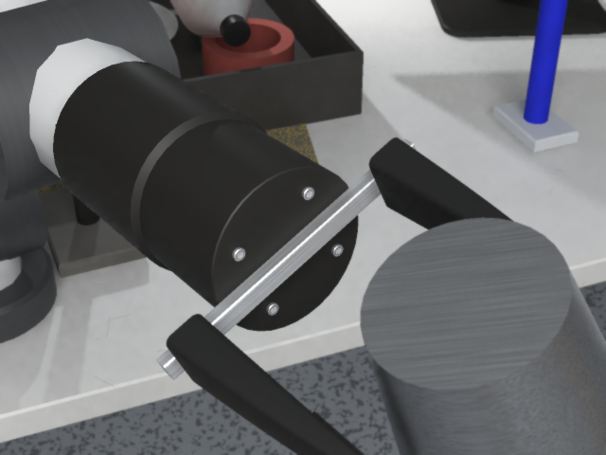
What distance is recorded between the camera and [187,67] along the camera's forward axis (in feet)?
3.928

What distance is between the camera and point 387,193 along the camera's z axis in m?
0.376

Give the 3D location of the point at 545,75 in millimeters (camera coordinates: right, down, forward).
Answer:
(248, -155, 1030)

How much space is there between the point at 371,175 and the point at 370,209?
59.0cm

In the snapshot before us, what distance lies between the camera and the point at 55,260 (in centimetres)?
88.5

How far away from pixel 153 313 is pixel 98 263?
0.078 m

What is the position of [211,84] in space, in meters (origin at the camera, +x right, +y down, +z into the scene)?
(-0.093, -0.145, 1.028)

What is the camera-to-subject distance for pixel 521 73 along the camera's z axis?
1.192m

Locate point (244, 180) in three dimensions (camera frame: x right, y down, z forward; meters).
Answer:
(-0.021, -0.017, 0.357)

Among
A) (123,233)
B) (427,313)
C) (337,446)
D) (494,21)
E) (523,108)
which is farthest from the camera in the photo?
(494,21)

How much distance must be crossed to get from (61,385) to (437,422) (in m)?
0.570

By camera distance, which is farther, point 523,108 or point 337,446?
point 523,108

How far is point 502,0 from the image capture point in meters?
1.338

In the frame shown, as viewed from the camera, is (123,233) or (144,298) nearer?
(123,233)

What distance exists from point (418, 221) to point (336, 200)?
32mm

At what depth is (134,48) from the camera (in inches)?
19.31

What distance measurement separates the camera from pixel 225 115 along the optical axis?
40.1 centimetres

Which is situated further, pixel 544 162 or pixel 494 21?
pixel 494 21

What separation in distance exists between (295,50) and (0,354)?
1.911 feet

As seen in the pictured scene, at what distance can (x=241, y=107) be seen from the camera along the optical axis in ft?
3.465

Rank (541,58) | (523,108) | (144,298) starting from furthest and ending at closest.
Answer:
(523,108)
(541,58)
(144,298)

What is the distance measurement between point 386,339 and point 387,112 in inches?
34.31

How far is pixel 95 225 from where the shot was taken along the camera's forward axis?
0.918 metres
